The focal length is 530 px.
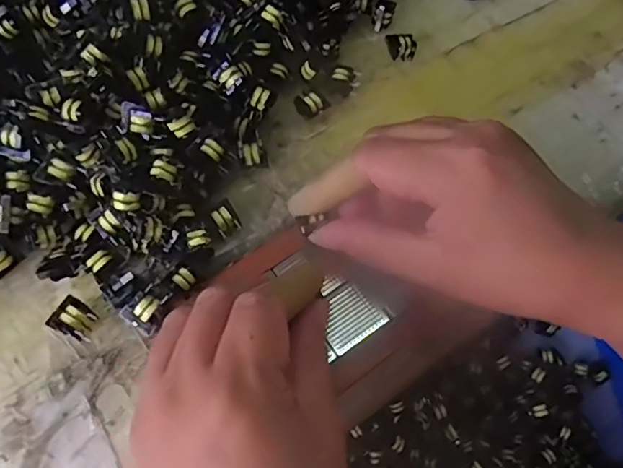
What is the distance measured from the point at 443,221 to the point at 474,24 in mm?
187

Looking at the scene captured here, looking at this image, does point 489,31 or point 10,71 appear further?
point 489,31

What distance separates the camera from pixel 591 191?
28.0 centimetres

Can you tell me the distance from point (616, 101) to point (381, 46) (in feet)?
0.46

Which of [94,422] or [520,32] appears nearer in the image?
[94,422]

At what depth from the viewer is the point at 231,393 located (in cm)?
15.2

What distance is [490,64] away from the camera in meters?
0.30

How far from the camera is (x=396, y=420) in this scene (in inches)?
12.78

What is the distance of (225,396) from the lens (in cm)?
15.2

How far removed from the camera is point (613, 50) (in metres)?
0.31

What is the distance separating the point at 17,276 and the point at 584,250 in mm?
238

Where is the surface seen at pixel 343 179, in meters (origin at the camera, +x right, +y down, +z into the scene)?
(0.013, -0.022, 0.213)

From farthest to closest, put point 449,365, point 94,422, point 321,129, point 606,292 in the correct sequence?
point 449,365 → point 321,129 → point 94,422 → point 606,292

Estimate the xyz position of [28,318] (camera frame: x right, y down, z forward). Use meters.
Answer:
(-0.121, 0.036, 0.233)

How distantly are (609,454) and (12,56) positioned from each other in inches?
18.69

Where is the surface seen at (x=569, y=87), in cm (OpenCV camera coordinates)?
(14.9, -8.5, 29.8)

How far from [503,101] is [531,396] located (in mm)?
204

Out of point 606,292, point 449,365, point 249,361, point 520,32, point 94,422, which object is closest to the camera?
point 249,361

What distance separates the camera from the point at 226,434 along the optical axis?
0.15 metres

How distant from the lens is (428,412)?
0.32m

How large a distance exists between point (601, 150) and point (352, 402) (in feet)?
0.63

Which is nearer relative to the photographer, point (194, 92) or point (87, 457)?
point (87, 457)

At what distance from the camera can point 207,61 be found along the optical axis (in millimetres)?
261
